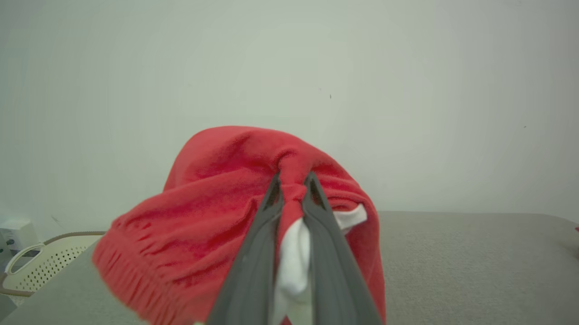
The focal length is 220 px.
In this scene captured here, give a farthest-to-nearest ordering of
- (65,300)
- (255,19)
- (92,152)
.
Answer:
(92,152), (255,19), (65,300)

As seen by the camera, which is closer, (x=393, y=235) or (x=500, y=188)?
(x=393, y=235)

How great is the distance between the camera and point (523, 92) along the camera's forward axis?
21.18 inches

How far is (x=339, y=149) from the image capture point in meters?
0.580

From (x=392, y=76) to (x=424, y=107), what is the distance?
0.116 metres

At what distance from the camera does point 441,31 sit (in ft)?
1.664

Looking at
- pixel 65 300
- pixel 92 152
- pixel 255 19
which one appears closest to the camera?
pixel 65 300

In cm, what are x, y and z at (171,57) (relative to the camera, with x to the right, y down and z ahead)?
(-27.7, -23.9, 52.3)

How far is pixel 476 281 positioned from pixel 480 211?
467 mm

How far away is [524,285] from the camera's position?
27.5 centimetres

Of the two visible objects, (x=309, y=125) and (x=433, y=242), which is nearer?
(x=433, y=242)

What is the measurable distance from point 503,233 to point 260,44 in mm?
641

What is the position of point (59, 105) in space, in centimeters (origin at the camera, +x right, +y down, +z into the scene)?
(-59.7, -13.3, 55.0)

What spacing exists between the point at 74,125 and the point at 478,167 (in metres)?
1.100

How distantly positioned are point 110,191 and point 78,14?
0.457m

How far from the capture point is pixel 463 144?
575 mm

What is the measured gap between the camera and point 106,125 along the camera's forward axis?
0.564 meters

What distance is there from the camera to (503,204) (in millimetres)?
619

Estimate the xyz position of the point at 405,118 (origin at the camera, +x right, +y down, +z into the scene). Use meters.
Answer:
(0.303, -0.098, 0.558)

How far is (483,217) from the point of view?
462mm

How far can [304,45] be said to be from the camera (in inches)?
20.38

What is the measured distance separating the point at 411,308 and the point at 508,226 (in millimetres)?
361
